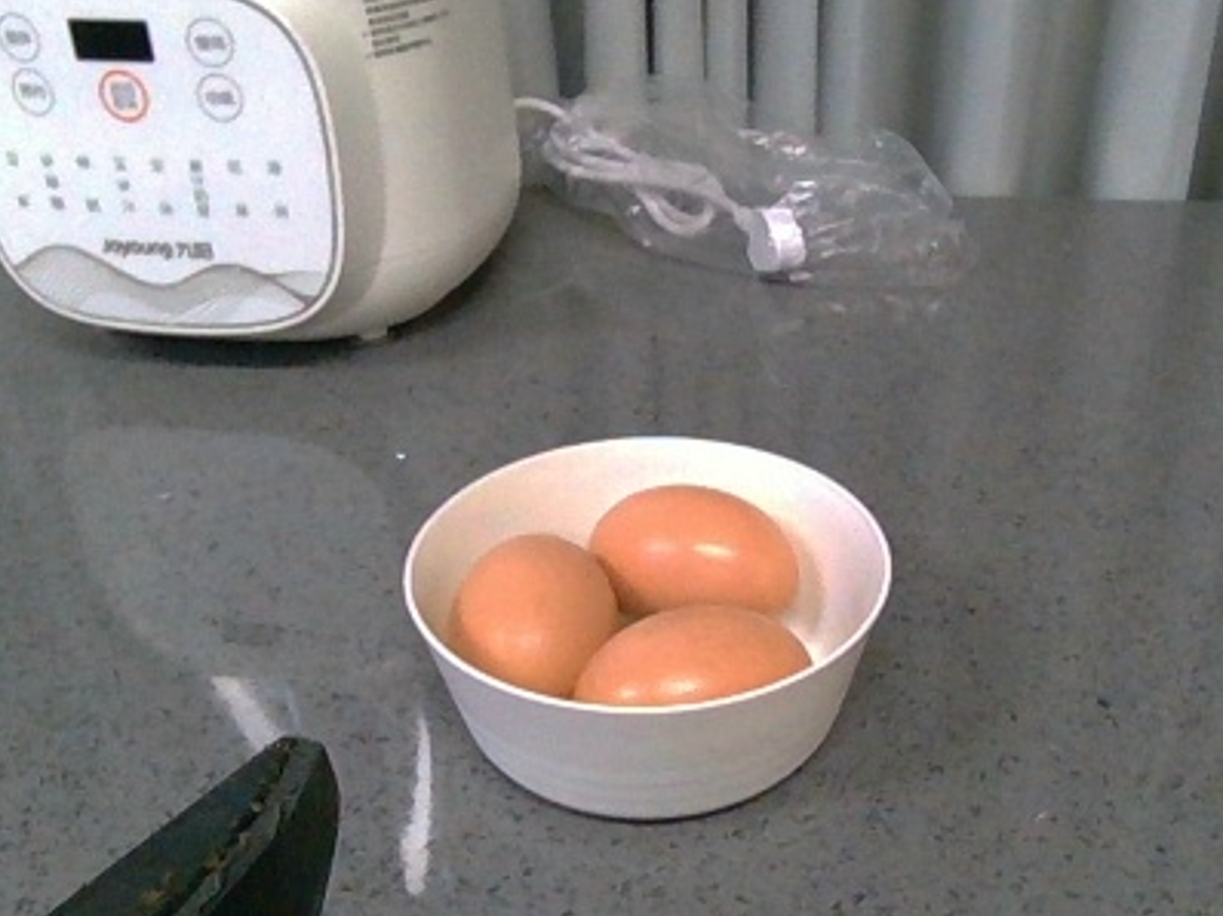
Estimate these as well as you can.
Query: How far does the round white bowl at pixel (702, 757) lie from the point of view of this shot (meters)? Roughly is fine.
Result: The round white bowl at pixel (702, 757) sits about 0.27 m away.
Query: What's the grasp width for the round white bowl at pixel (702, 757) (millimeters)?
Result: Something like 115 mm.
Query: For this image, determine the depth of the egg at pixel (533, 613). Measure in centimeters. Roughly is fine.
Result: About 29 cm.
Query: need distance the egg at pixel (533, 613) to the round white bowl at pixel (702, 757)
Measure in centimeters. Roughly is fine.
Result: Best guess: 6 cm.
